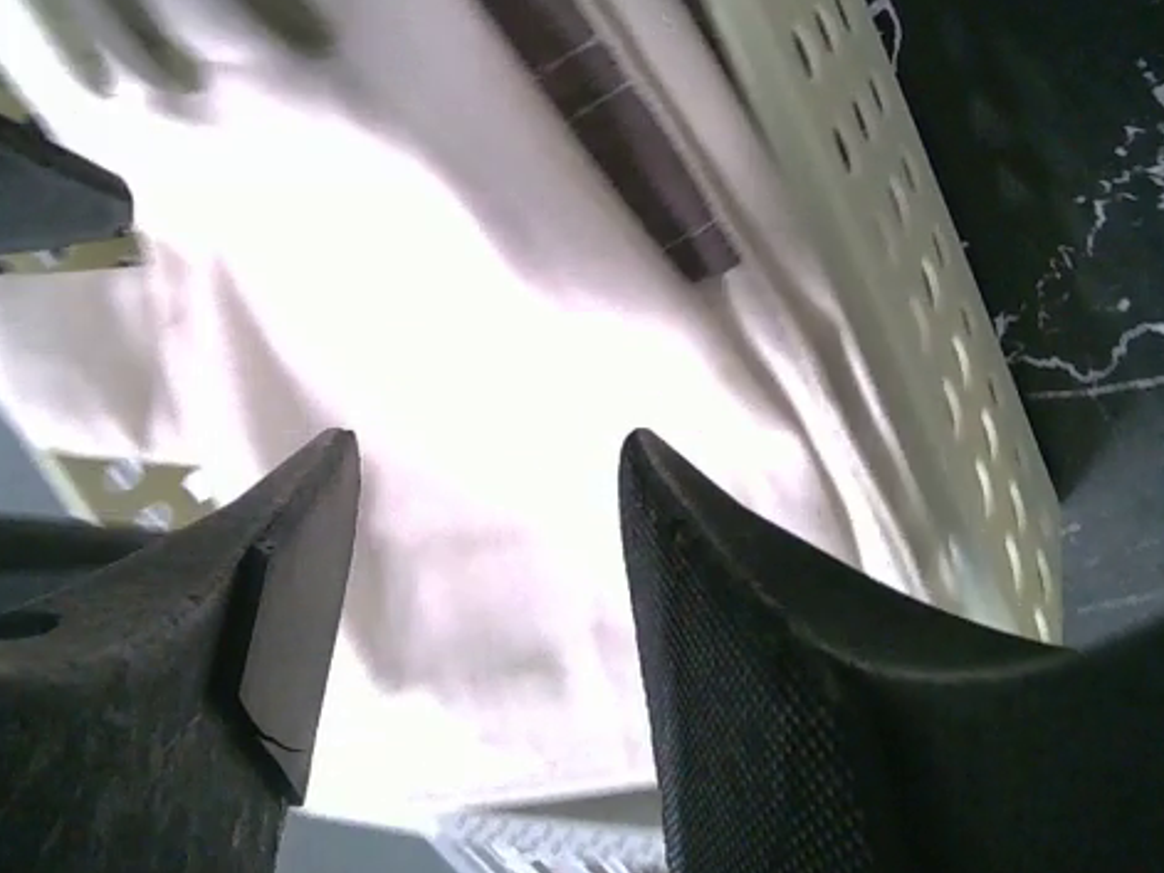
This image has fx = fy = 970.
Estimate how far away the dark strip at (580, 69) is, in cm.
13.9
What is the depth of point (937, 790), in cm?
5.0
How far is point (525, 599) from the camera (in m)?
0.198
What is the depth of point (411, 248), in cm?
17.4
